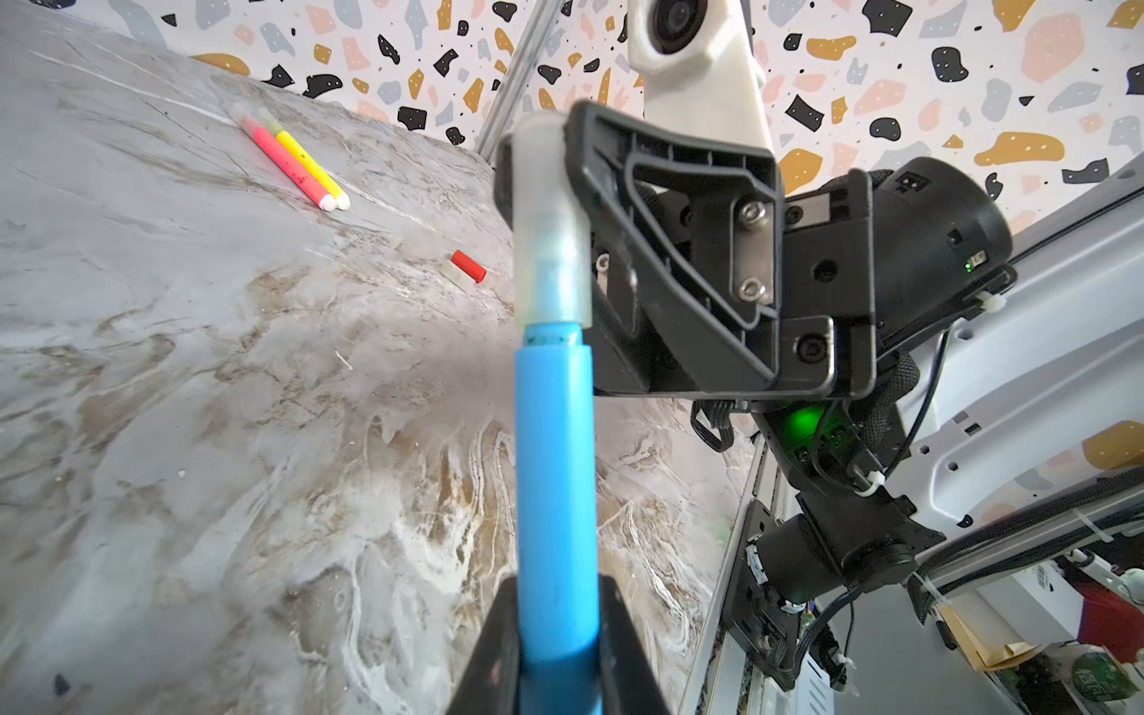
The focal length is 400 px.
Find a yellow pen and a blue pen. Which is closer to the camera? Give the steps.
Yellow pen: pixel (264, 115), depth ≈ 40.1 cm
Blue pen: pixel (557, 587), depth ≈ 6.7 cm
Depths: 6.7 < 40.1
Closer: blue pen
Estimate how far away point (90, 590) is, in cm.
14.9
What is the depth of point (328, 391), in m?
0.260
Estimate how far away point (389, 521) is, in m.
0.229
